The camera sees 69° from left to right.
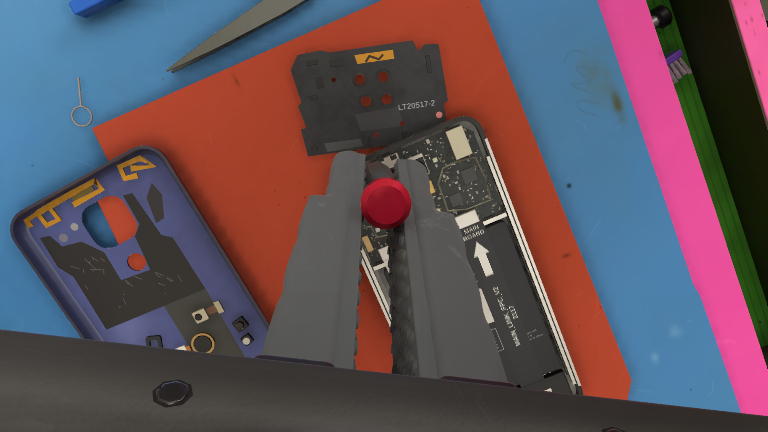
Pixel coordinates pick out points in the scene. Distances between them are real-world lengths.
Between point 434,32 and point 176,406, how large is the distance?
221mm

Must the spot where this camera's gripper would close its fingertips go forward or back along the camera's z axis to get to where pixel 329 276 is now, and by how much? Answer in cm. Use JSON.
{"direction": "back", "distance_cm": 8.8}

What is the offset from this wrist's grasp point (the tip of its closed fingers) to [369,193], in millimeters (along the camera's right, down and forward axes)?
(-1, 5, -62)

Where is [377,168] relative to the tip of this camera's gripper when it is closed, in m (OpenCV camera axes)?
(0.001, -0.005, -0.018)

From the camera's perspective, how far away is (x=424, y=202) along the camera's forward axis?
167 millimetres

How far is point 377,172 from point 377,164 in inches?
0.82

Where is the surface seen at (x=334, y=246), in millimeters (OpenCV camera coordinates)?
(-12, 7, 133)

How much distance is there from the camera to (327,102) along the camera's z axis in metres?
0.256

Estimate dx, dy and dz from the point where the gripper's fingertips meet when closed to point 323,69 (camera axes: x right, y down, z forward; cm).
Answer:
(-2.5, -5.6, 4.6)

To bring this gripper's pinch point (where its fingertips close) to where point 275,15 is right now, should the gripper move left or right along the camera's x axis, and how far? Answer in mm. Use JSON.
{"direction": "left", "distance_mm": 46}

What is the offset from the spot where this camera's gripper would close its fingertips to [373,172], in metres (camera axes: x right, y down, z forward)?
(-0.001, -0.003, -0.023)

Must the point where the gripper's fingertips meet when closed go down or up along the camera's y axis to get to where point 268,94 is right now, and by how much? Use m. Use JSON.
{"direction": "up", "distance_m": 0.045}

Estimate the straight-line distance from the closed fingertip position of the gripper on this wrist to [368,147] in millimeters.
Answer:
58

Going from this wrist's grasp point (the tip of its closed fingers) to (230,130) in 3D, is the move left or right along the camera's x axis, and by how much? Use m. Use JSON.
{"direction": "left", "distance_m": 0.069}

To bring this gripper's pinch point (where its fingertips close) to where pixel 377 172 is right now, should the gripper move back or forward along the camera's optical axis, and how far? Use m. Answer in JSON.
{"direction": "back", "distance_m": 0.023}

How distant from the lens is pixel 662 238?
0.283 meters

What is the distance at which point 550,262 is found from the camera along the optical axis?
277 mm

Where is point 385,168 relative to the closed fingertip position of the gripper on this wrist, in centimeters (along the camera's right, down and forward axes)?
(0.3, -0.5, -1.1)

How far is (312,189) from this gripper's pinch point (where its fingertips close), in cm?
6.5
